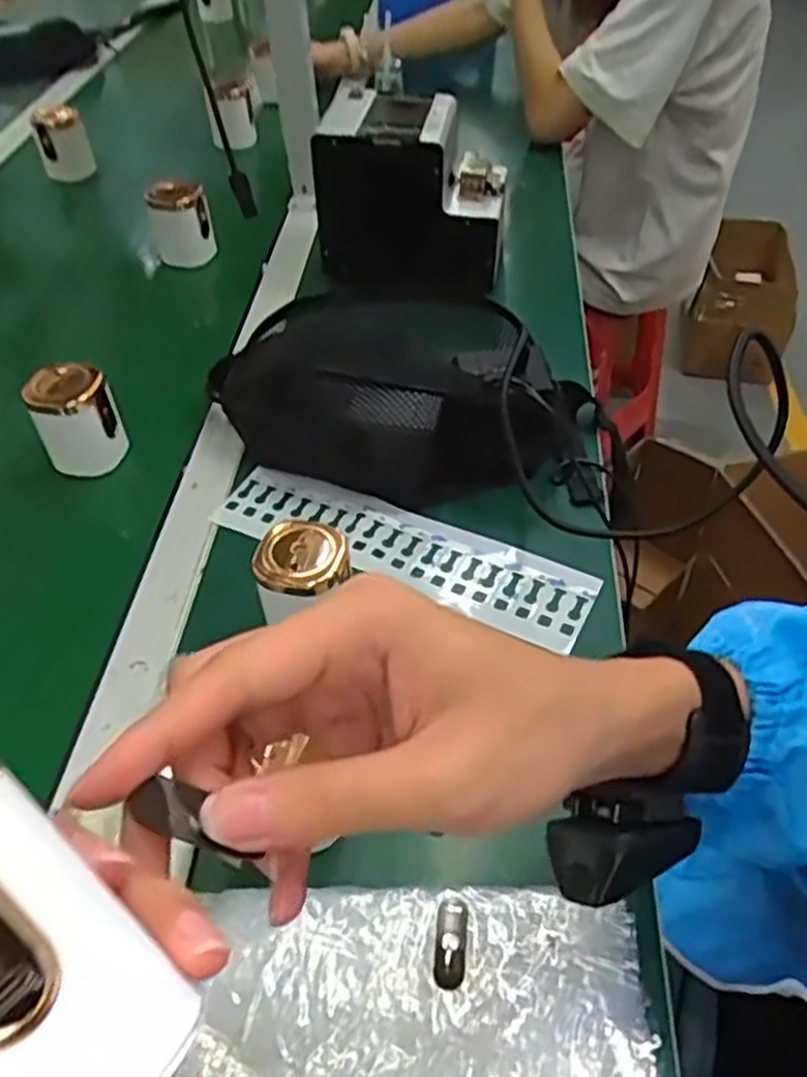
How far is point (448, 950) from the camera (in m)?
0.381
